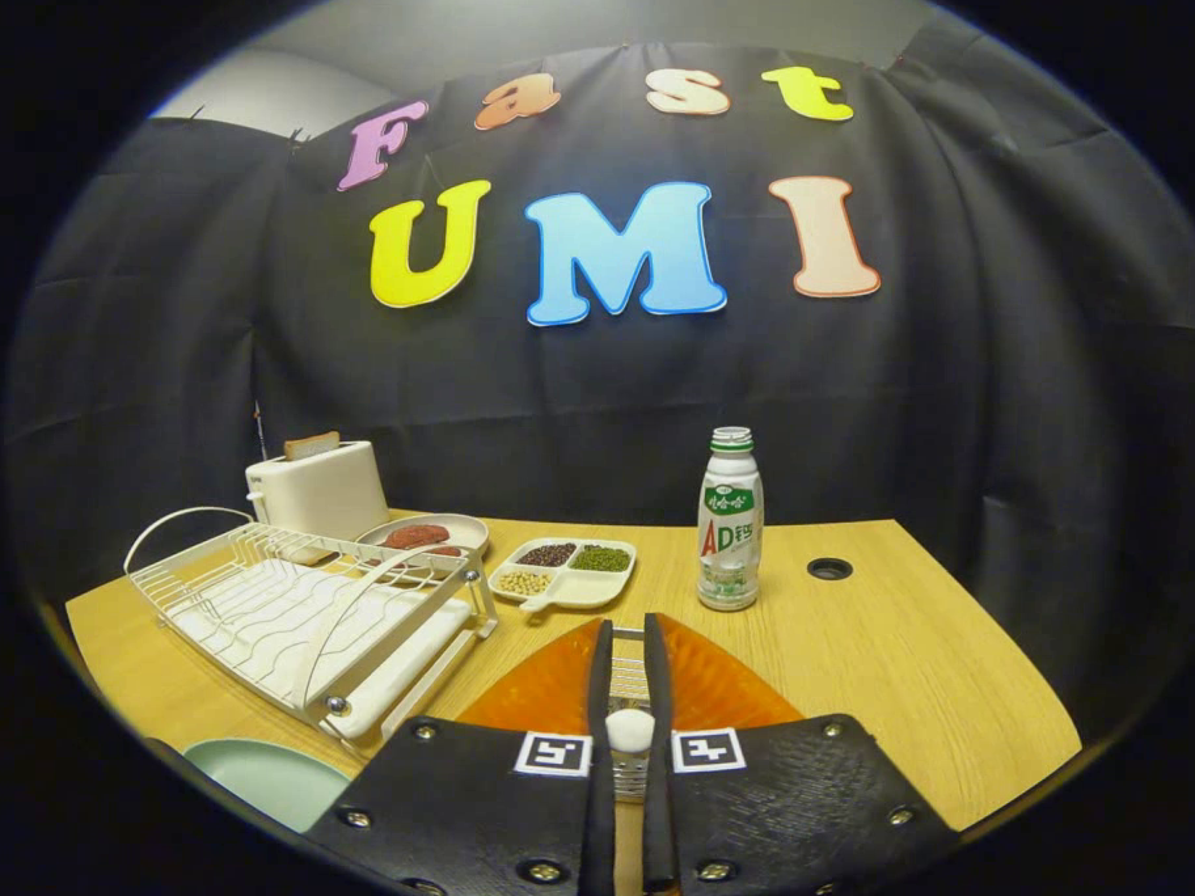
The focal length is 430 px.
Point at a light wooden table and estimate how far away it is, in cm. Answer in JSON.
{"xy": [910, 671], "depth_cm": 24.7}
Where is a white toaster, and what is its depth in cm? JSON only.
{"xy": [317, 489], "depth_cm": 47.8}
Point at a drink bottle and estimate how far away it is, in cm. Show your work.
Position in the image: (727, 520)
Edge pixels: (697, 518), (763, 518)
Size in pixels = 763 - 697 = 66 px
Actual size: about 5.9 cm
Depth = focal length * actual size / size in pixels = 430 * 5.9 / 66 = 38.4 cm
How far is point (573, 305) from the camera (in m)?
0.697
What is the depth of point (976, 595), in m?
0.535
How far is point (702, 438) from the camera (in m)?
0.711
